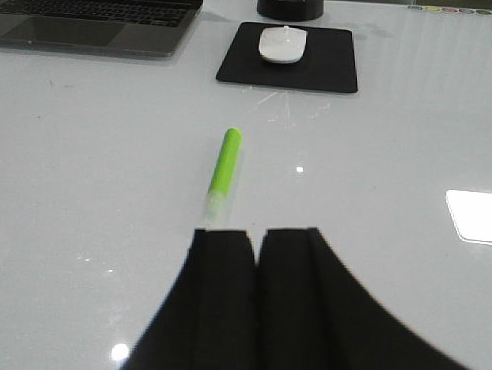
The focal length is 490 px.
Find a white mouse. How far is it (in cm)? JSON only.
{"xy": [282, 45], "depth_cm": 60.9}
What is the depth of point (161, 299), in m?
0.306
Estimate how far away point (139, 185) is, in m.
0.401
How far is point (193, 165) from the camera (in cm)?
42.6
